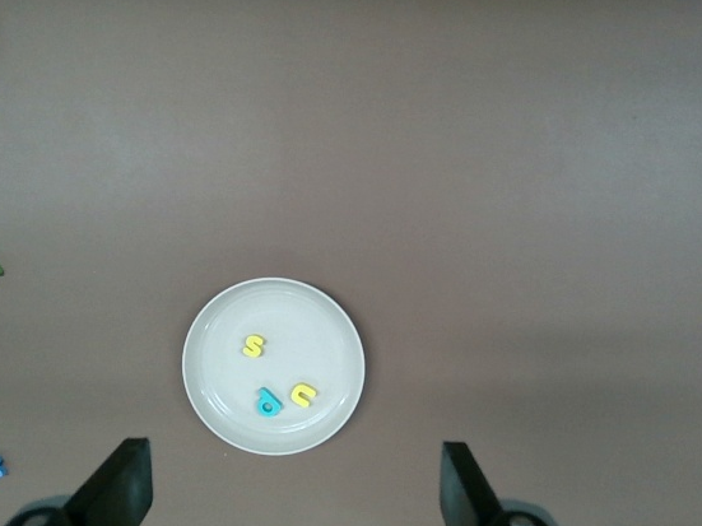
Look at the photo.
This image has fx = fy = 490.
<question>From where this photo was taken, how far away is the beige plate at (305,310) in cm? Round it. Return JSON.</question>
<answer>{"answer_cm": 54}</answer>
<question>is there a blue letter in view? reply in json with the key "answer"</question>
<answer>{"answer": "yes"}</answer>
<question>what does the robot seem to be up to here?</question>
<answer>it looks like it's sorting or moving small letter pieces onto a dish.</answer>
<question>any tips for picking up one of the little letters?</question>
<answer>close the fingertips gently around its edges, since it's small and thin.</answer>
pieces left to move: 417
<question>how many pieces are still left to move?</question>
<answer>there are 417 pieces left to move.</answer>
